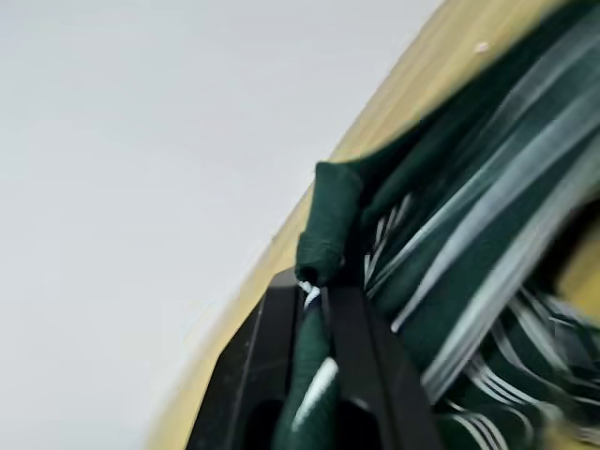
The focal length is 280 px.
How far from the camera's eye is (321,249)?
2.86 inches

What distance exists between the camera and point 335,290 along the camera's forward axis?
0.237 ft

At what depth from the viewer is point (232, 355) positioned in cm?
6.2

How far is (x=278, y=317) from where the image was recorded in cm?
6.7

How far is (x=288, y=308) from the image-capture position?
0.225 ft

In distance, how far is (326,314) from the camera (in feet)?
0.220

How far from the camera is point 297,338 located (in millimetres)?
63

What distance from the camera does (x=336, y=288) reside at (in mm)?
73

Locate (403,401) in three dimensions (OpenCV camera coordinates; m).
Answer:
(0.019, 0.030, 0.055)

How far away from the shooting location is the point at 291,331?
0.211 ft

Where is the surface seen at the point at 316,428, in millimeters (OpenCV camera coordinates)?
(2, 35, 54)
